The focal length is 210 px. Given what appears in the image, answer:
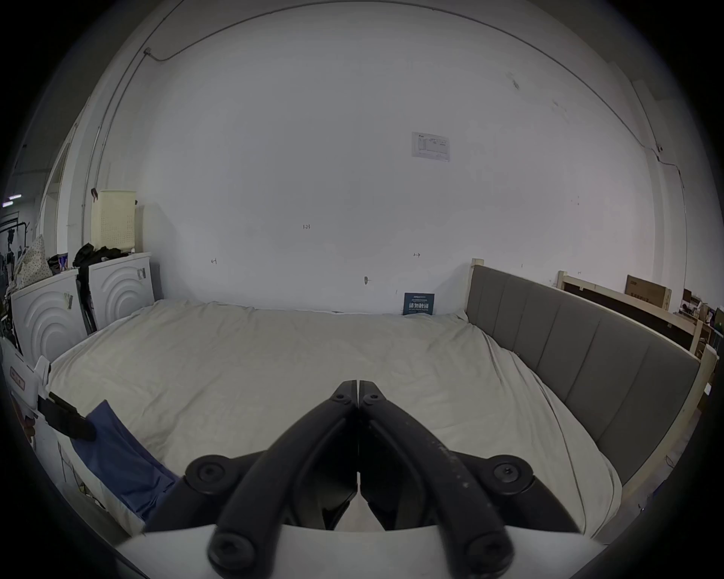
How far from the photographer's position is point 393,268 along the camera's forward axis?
1164 mm

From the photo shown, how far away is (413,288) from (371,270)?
257 millimetres

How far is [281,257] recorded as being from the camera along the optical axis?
115.6cm

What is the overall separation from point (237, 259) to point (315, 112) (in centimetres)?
100.4

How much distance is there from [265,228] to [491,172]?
4.563 feet

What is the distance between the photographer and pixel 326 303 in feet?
3.976

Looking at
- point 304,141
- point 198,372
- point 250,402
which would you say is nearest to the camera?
point 250,402

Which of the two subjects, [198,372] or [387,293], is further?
[387,293]

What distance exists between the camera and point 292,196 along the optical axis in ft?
3.537

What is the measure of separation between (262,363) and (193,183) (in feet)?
4.418

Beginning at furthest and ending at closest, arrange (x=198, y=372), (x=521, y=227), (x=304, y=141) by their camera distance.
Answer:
(x=521, y=227) > (x=304, y=141) > (x=198, y=372)

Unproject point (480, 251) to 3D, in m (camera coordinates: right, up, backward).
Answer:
(0.695, 0.227, -1.128)

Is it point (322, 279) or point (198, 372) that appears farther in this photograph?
point (322, 279)

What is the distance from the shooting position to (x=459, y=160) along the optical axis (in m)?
1.007

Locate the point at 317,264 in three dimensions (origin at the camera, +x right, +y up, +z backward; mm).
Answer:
(-247, 141, -1164)

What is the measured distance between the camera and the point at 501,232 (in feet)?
3.599

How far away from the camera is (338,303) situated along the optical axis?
3.974 ft

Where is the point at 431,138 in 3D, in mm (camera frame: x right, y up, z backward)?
(397, 865, -981)

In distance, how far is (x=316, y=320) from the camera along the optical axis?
1020 mm

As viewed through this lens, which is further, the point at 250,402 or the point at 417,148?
the point at 417,148

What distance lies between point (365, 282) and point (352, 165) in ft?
2.159

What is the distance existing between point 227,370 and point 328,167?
1068mm

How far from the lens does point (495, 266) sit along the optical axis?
114.5cm
